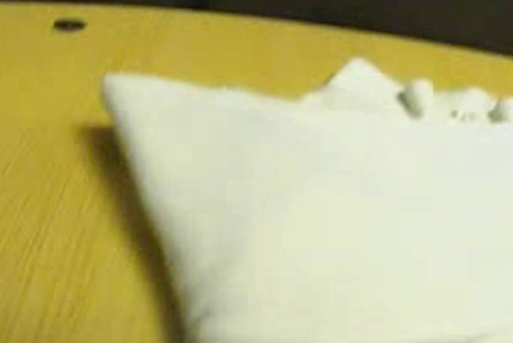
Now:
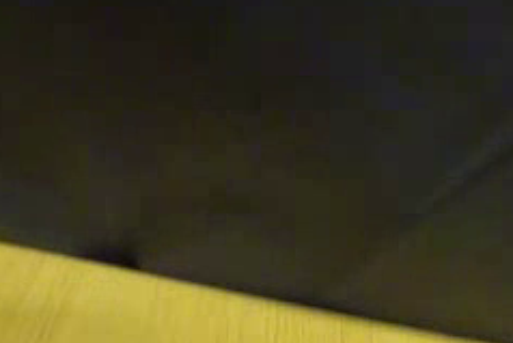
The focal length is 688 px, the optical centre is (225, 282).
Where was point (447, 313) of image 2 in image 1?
[405, 14]
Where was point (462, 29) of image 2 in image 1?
out of view
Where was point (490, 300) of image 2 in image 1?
out of view
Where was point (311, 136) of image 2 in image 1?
out of view
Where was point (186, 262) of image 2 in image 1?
out of view
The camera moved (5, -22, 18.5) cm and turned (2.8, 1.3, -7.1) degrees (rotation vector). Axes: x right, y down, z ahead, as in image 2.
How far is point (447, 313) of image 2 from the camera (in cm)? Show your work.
Same point in image 1: (405, 14)
Lens distortion: too large to triangulate
Depth ≈ 33.7 cm
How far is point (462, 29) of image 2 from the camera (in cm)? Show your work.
Same point in image 1: out of view, so can't triangulate
Depth ≈ 18.9 cm
